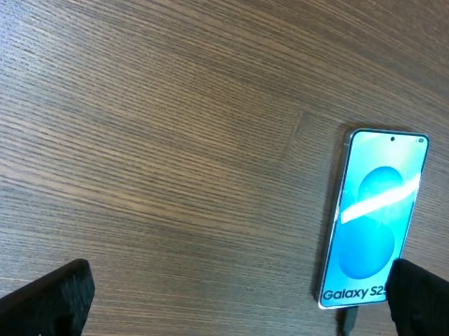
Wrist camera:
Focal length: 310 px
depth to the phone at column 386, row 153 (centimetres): 22.2
